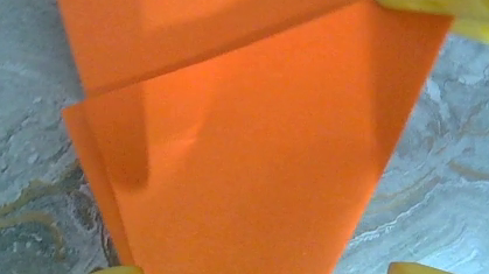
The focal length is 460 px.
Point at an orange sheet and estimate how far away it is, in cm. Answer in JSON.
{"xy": [253, 85], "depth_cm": 10.3}
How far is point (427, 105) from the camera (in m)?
0.17
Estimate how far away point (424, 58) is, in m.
0.10
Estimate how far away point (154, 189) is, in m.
0.10
